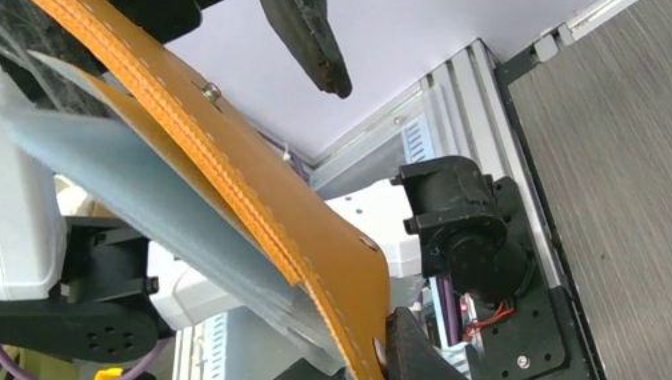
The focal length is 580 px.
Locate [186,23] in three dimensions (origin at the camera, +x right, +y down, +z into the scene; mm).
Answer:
(-49, -54, 201)

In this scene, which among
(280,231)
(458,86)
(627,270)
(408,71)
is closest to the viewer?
(280,231)

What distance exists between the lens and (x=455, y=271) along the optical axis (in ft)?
1.389

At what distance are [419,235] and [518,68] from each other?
0.332 meters

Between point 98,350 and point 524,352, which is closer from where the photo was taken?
point 98,350

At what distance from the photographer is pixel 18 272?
1.196 feet

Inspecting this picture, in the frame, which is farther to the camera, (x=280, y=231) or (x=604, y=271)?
(x=604, y=271)

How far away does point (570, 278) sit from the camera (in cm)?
48.5

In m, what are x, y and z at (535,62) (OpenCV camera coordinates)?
(0.223, -0.142, 0.642)

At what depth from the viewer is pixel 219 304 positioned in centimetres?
42.0

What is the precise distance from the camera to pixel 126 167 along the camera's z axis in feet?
0.369

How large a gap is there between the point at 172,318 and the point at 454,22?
465 millimetres

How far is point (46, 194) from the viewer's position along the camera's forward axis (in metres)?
0.351

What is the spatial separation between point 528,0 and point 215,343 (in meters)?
0.592

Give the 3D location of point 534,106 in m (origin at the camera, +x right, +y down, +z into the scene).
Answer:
(0.203, -0.085, 0.584)

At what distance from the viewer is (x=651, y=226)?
43.6cm

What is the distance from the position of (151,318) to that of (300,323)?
1.062 feet

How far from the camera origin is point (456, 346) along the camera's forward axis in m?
0.510

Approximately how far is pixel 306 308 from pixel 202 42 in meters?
0.614

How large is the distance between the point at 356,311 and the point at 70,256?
364 mm

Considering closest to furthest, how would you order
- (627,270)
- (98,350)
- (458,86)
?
(98,350), (627,270), (458,86)

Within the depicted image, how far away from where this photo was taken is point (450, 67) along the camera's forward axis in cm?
71.0
